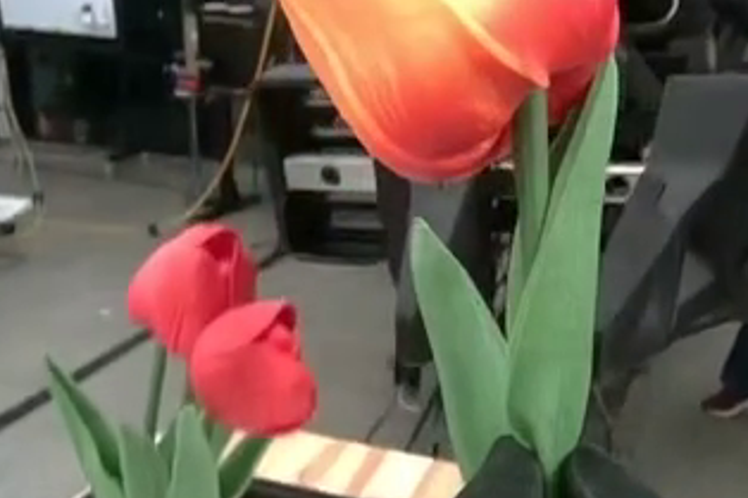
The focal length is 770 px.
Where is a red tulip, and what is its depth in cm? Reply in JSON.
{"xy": [251, 377], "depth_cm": 23.3}
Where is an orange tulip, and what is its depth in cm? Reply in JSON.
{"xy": [449, 3], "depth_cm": 8.5}
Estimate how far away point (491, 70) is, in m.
0.087
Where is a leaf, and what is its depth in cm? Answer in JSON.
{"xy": [553, 318], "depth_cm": 10.0}
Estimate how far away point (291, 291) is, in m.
3.542
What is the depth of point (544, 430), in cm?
10.1
